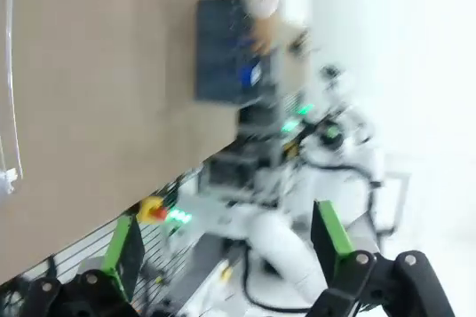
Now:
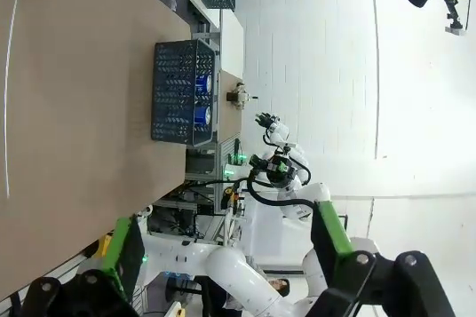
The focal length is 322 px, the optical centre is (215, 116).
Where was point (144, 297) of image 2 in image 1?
[189, 256]
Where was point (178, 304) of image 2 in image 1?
[224, 263]
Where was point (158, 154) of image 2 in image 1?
[204, 114]
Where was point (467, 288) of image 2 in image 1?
out of view
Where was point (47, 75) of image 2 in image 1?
[68, 49]
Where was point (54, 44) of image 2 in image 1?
[74, 16]
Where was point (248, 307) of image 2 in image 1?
[286, 275]
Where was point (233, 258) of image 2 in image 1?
[274, 224]
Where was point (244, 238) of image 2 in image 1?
[303, 193]
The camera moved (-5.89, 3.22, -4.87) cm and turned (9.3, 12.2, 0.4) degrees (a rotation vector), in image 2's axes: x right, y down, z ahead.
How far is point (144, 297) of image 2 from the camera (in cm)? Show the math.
In image 1: (189, 256)
Lens distortion: too large to triangulate
Depth ≈ 112.1 cm
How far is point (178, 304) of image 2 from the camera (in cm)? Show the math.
In image 1: (224, 263)
Lens distortion: too large to triangulate
Depth ≈ 123.8 cm
